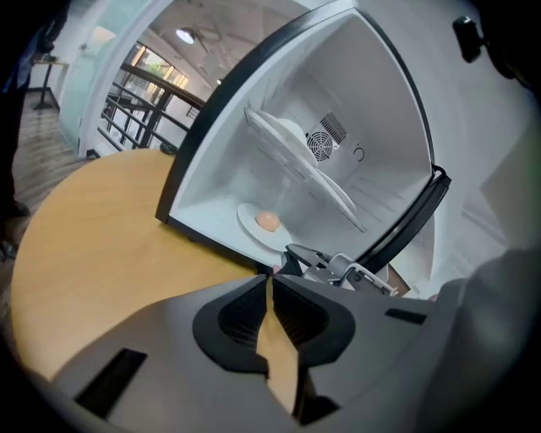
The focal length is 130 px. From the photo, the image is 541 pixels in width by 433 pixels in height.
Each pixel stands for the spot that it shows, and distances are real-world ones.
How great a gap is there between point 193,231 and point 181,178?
0.084 meters

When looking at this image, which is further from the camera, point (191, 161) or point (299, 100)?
point (299, 100)

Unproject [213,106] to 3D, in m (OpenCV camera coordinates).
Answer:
(-0.059, -0.115, 0.108)

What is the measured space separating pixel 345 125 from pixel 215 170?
37.2cm

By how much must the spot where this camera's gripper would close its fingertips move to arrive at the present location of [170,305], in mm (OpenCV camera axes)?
(-62, -2, -59)

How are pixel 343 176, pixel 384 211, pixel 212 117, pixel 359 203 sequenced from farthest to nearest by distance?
pixel 343 176 > pixel 359 203 > pixel 384 211 > pixel 212 117

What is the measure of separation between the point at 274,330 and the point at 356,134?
1.729ft

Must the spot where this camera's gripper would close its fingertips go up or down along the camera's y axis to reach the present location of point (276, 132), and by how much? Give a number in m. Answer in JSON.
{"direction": "up", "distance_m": 0.162}

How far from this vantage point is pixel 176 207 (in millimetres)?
164

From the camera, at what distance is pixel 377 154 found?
0.984 ft

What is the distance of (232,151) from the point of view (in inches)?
10.54

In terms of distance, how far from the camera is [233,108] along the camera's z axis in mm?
124

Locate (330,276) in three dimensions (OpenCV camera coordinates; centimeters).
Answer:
(8.5, 8.6, 15.1)

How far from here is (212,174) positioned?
0.783ft

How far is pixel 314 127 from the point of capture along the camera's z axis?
29.5cm

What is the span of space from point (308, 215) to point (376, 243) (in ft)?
0.770

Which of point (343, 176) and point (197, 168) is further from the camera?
point (343, 176)

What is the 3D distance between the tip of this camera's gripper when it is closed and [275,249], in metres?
0.157

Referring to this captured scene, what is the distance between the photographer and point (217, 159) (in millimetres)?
208

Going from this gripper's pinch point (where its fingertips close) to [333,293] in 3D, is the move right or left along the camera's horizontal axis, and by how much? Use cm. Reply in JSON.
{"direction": "right", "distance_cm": 3.2}

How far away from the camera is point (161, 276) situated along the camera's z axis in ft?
0.445

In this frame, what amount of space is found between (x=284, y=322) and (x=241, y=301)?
0.055m

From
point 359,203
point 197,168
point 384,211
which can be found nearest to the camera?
point 197,168

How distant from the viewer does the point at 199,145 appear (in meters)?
0.128

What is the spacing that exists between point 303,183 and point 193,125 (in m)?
0.328

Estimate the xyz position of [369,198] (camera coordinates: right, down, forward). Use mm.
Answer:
(277, -41, 292)

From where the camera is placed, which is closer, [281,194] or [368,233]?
[368,233]
